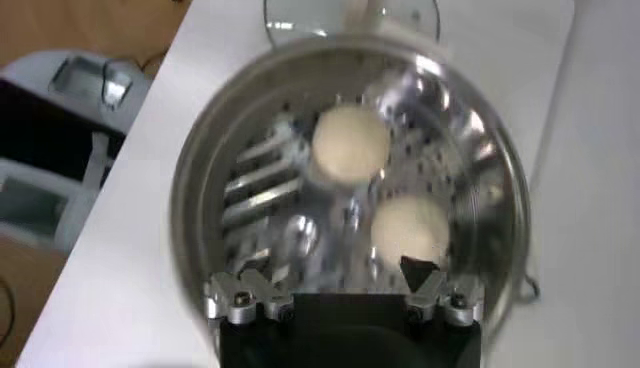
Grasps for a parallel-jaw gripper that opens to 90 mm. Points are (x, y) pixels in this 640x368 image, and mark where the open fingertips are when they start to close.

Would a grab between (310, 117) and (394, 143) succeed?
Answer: Yes

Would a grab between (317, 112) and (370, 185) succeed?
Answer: Yes

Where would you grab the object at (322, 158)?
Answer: [[314, 114], [380, 177]]

